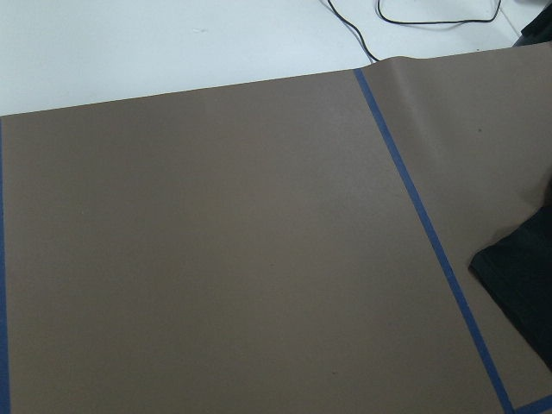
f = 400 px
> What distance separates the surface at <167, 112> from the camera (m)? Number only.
0.433
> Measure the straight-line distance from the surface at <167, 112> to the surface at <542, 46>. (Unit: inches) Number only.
20.5
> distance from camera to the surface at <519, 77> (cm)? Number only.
52.7
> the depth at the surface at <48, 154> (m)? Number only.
0.395
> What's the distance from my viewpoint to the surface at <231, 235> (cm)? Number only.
38.6
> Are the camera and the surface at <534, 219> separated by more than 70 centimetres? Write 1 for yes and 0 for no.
0
